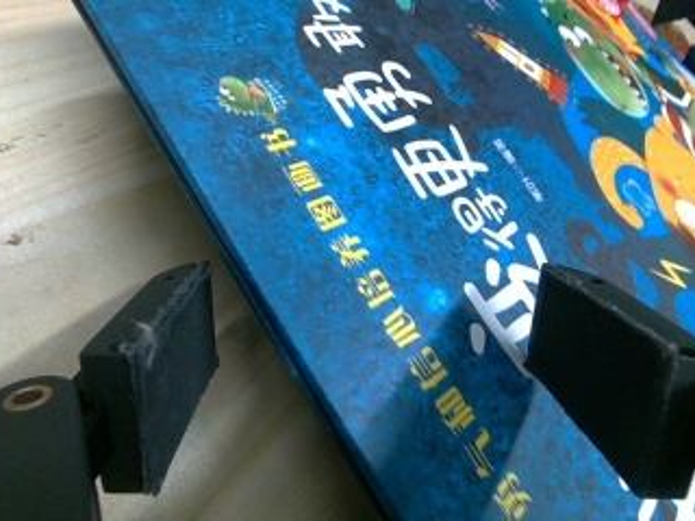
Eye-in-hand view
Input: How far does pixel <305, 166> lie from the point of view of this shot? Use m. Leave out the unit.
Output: 0.098
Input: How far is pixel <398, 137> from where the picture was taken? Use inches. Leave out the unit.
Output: 4.9
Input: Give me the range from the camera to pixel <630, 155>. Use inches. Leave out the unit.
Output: 7.6
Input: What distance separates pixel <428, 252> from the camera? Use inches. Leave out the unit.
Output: 4.0
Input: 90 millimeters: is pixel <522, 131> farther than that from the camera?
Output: yep
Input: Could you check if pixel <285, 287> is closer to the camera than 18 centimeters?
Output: yep
